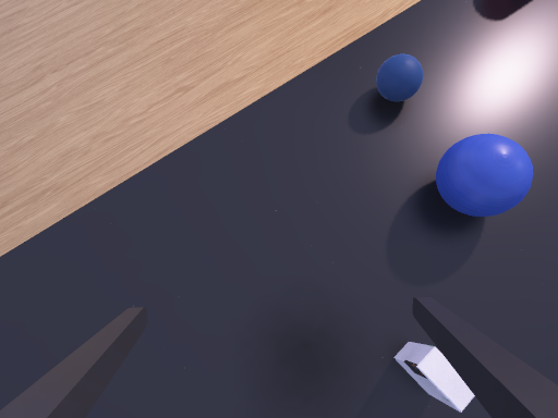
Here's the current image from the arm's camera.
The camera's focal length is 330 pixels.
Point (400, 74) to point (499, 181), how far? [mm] 129
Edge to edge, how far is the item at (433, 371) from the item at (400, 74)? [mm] 217
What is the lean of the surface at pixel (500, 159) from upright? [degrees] 83
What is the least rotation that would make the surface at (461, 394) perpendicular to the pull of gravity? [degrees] 0
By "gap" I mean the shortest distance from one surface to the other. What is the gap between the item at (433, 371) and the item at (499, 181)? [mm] 109
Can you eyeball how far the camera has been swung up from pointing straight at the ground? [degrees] 20
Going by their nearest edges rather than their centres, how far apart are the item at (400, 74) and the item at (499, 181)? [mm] 67
